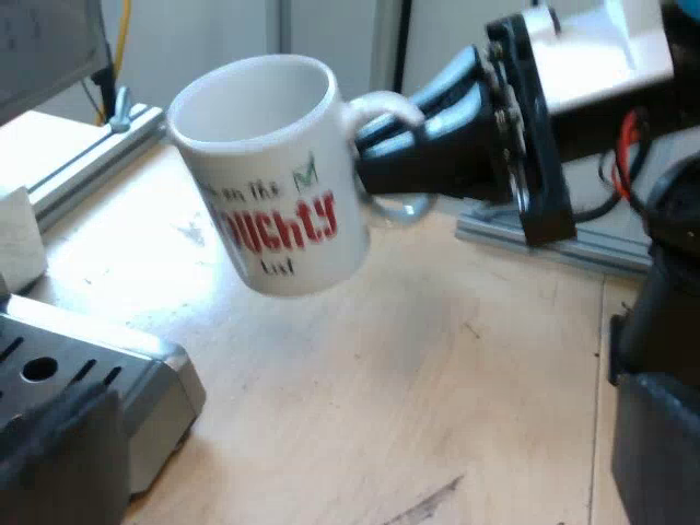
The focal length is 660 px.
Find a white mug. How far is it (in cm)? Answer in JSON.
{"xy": [273, 175], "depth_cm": 29.3}
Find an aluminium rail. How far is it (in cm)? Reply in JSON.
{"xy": [601, 253], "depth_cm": 57.8}
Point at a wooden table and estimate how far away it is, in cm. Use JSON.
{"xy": [416, 372], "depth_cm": 47.2}
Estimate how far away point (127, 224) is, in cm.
58.1
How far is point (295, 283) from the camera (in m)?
0.341
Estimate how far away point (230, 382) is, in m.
0.450
